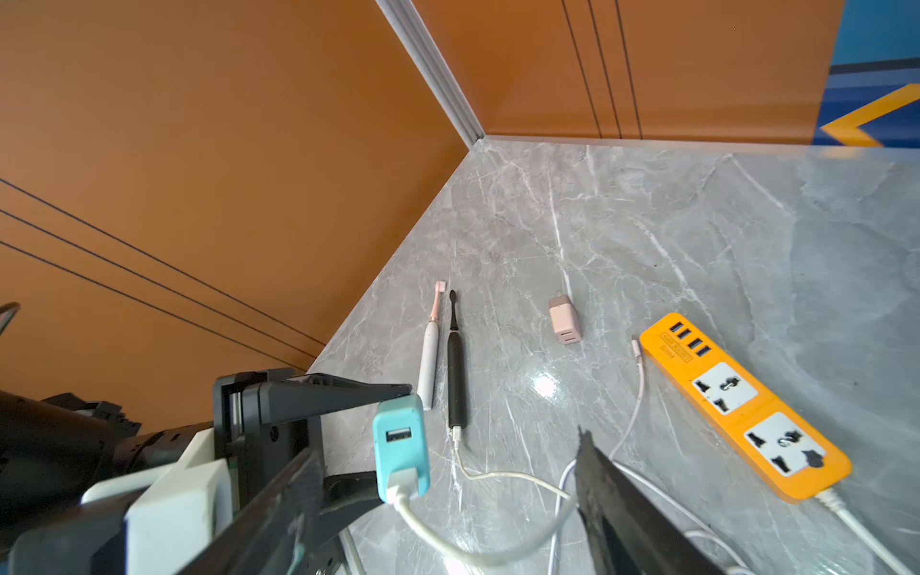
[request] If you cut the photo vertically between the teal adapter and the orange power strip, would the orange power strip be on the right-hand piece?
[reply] yes
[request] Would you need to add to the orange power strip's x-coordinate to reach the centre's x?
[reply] no
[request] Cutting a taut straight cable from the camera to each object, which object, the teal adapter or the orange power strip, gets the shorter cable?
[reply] the teal adapter
